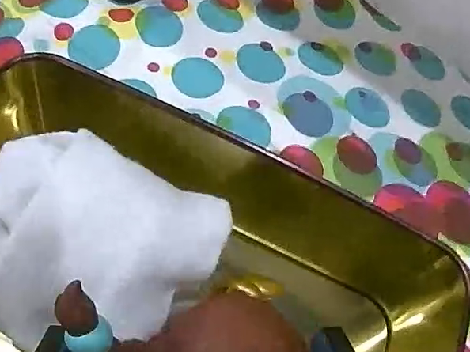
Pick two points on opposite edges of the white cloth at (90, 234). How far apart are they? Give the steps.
Actual span: about 5.4 cm
Opposite edges: (34, 346), (129, 160)
Span in the image = sqrt((129 - 34)^2 + (346 - 160)^2) = 209 px
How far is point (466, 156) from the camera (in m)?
0.217
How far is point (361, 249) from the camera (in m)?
0.142
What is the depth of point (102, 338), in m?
0.104
